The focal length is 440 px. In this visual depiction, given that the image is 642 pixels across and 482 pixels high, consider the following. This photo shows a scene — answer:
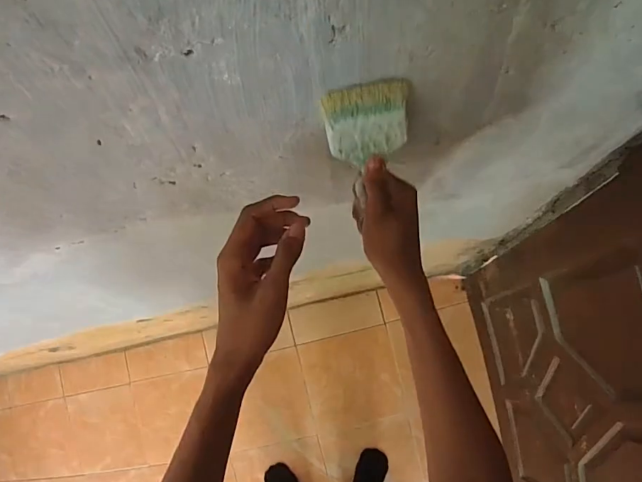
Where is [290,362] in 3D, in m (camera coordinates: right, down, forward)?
(-0.099, 0.391, 1.378)

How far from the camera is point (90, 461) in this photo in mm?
1288

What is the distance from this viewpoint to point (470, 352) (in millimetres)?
1426

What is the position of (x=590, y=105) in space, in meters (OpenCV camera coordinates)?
(0.312, -0.170, 0.424)

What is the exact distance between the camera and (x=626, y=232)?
1.927 feet

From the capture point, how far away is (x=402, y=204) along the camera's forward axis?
0.42m

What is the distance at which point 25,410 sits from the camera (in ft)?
4.42

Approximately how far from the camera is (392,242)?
16.09 inches

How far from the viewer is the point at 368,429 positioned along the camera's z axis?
125.9cm

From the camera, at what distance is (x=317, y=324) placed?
136.4cm

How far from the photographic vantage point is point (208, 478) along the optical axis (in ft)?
1.08

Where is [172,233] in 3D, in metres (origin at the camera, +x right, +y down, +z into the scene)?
(-0.192, -0.013, 0.545)
